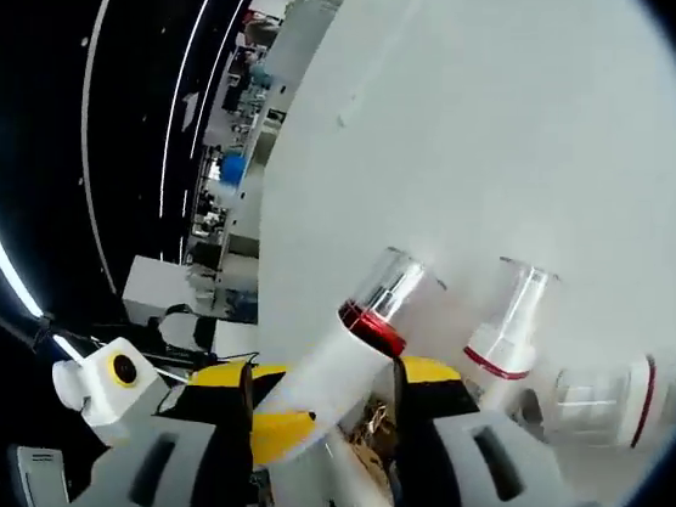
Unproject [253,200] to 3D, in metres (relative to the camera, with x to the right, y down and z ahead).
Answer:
(-0.905, -0.576, 2.610)

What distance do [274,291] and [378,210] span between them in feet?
1.010

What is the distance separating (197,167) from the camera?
4.710 metres

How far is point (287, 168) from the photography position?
22.19 inches

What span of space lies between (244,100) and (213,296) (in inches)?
144.44

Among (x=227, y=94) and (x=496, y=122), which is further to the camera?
(x=227, y=94)

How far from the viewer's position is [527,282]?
93 mm

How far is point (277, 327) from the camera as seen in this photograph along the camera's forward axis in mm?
404

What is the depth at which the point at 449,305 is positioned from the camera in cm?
13.4

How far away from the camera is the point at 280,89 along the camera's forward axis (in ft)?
5.801

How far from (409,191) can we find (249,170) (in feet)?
8.598

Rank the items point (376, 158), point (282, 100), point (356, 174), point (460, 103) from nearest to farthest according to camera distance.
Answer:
1. point (460, 103)
2. point (376, 158)
3. point (356, 174)
4. point (282, 100)

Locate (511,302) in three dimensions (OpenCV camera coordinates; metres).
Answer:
(0.082, 0.023, 0.099)

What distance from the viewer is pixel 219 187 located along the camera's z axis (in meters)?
2.602

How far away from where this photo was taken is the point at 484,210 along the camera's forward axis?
0.122 m

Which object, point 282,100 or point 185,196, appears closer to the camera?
point 282,100

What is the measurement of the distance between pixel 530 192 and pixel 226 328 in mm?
2188

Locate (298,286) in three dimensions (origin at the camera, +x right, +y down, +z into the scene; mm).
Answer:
(-55, 46, 351)

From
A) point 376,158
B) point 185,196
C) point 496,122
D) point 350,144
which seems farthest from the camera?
point 185,196

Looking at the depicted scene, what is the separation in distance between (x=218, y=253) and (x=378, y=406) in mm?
3639

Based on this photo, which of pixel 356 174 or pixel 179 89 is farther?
pixel 179 89

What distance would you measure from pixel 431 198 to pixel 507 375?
0.388 feet

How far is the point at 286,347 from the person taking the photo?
351mm
